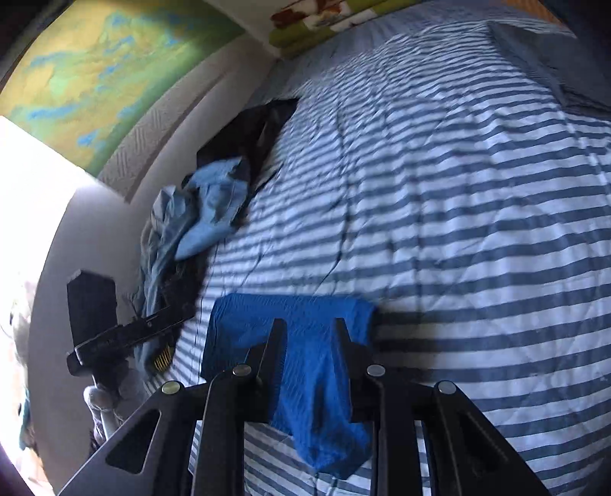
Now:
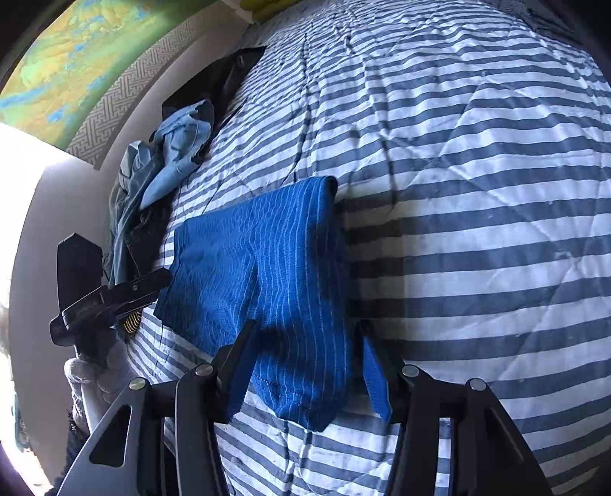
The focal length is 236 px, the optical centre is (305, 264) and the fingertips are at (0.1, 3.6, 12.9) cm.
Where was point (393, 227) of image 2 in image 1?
[414, 342]
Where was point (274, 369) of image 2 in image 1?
[314, 439]
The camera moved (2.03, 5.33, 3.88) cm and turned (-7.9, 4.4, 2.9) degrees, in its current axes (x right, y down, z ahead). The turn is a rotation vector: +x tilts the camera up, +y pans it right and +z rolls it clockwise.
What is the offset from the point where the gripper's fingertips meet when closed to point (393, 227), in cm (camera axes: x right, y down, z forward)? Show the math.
Same point in image 1: (414, 342)
Lens distortion: too large to triangulate
Estimated depth: about 12.5 cm
Right of the camera: about 4.9 cm
Down from the camera: about -2.1 cm
Offset = (right, down, depth) - fingertips = (4.9, -2.1, 12.5) - (0.1, 3.6, 12.9) = (4.8, -5.7, -0.4) cm
Between the fingers? no
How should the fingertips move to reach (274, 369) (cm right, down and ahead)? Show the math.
Same point in image 1: (314, 439)
Lens distortion: too large to triangulate
Estimated depth: about 11.5 cm
Right of the camera: about -1.7 cm
Down from the camera: about 5.5 cm
Offset = (right, down, depth) - fingertips = (-1.7, 5.5, 11.5) - (0.1, 3.6, 12.9) = (-1.8, 1.9, -1.4) cm
Between the fingers? maybe
